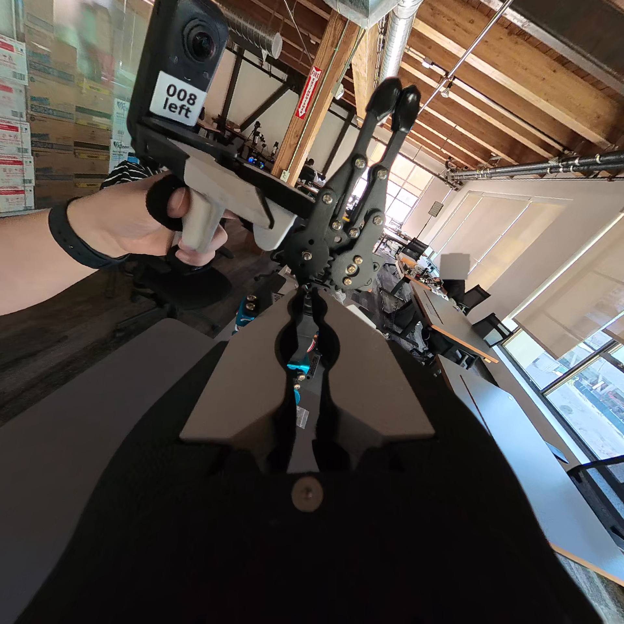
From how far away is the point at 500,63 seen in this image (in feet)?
9.77

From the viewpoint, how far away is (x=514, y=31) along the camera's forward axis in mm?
2817

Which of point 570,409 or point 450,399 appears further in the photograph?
point 570,409

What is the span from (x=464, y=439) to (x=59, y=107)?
3253mm

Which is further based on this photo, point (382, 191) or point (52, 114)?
point (52, 114)

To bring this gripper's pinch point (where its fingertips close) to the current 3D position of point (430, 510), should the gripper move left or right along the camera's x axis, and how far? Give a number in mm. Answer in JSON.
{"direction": "right", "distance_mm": 23}

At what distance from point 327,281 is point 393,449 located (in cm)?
10.3

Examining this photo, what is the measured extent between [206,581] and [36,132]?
3161 mm

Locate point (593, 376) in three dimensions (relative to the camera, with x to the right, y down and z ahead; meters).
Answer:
(3.359, 0.773, 3.122)

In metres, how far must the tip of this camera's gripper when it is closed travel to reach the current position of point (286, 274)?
1.74

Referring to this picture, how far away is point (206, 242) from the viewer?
179 millimetres

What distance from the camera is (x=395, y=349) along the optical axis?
9.1 cm

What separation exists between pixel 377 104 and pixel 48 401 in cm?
50.1

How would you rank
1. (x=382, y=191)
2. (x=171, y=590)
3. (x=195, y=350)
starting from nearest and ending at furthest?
(x=171, y=590)
(x=382, y=191)
(x=195, y=350)

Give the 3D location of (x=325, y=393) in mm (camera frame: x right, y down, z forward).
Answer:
(4, 23, 75)

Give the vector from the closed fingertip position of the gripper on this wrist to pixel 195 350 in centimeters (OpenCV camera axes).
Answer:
(-23.8, 9.2, 38.5)

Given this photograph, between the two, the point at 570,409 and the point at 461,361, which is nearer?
the point at 461,361

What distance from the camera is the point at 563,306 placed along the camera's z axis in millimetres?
3708

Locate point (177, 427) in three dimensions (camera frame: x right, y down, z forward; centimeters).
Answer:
(-3.4, 2.9, 6.6)

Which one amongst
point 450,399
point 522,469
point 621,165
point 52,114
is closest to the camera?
point 450,399

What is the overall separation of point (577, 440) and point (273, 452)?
4078 millimetres

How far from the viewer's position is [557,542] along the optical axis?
1.13 meters

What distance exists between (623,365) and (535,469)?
102.58 inches

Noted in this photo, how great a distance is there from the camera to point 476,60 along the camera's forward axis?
3044mm

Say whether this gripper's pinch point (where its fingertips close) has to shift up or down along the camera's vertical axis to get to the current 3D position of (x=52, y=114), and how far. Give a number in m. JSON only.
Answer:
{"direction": "up", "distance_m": 1.515}

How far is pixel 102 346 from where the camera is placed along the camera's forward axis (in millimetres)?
1564

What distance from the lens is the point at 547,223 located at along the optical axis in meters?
4.66
